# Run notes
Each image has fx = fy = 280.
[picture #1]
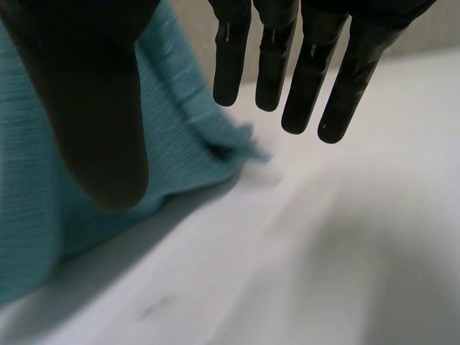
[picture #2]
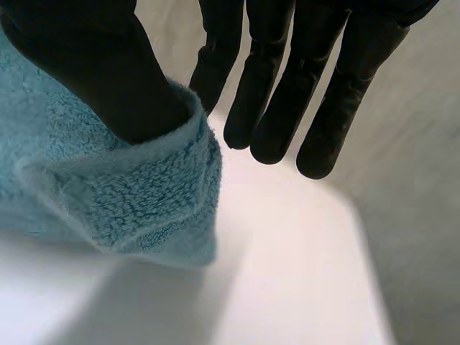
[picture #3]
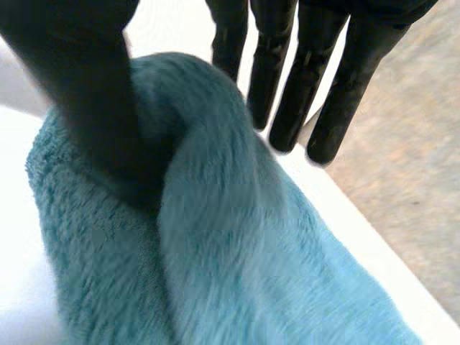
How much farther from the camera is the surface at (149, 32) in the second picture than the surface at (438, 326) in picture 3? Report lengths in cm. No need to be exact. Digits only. 28
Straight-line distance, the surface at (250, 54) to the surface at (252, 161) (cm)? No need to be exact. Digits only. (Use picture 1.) 52
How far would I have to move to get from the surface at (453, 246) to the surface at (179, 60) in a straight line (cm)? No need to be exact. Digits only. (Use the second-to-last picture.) 84
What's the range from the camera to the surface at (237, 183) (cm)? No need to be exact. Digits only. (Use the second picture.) 51
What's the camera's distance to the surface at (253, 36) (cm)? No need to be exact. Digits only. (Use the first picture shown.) 76
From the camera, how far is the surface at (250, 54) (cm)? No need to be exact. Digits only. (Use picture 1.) 80
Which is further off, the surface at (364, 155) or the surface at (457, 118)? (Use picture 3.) surface at (364, 155)
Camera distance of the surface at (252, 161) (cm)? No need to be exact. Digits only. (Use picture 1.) 39
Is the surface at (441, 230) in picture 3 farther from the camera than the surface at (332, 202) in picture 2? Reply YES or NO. NO.
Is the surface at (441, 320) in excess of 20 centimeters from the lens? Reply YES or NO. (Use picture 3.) YES.
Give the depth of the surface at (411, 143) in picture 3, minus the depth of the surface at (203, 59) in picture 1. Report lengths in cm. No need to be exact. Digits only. -28
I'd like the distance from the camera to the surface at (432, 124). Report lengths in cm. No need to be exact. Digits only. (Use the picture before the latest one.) 62
